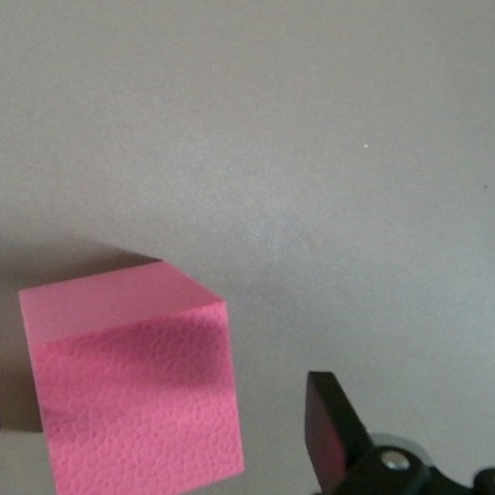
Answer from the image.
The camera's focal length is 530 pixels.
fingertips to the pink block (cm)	1.4
